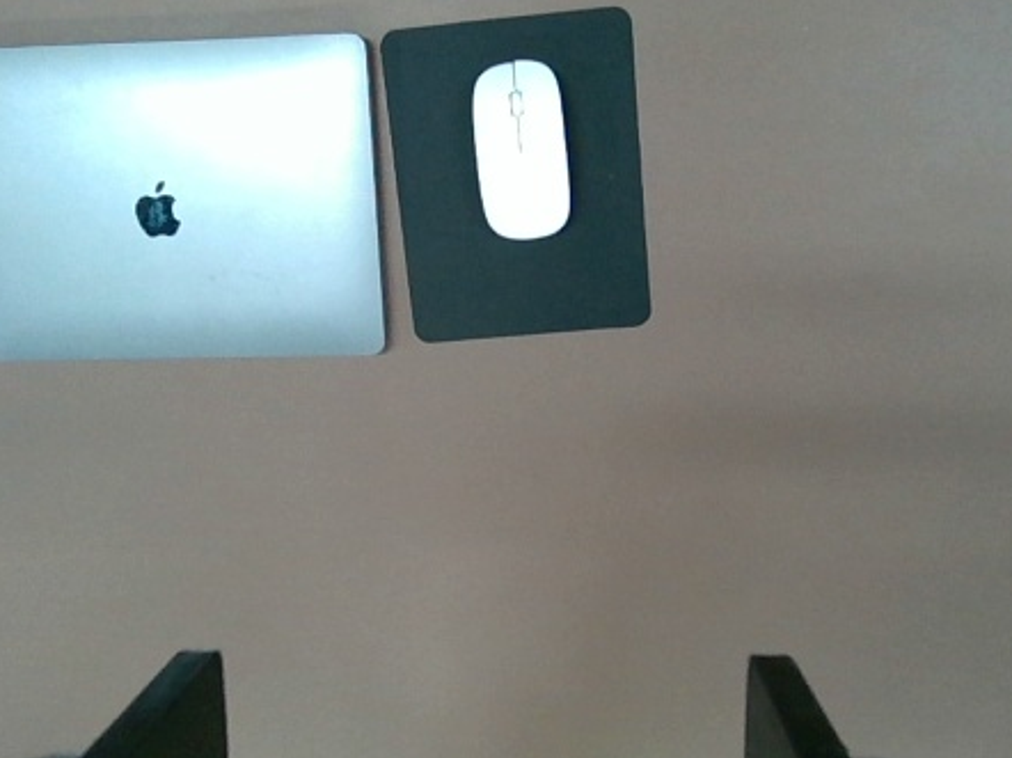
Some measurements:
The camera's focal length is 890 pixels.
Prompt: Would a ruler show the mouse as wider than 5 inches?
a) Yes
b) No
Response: b

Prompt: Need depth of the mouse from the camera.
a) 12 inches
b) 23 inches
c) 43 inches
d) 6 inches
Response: b

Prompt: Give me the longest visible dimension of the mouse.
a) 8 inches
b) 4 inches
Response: b

